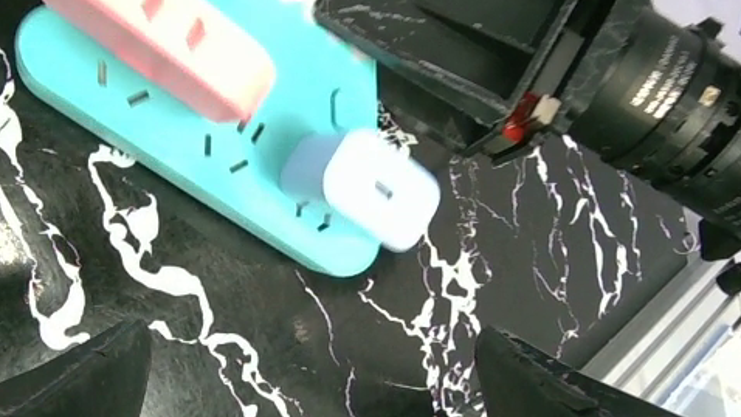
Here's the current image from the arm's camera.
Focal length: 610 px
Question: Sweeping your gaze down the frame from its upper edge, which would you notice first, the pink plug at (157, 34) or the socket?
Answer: the pink plug

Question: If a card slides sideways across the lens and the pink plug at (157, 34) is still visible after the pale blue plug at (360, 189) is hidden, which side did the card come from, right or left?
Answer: right

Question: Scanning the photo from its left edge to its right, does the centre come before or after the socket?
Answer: after

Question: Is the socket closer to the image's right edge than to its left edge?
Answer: no

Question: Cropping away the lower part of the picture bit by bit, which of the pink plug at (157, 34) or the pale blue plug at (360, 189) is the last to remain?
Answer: the pink plug

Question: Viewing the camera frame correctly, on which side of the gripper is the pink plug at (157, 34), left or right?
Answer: left

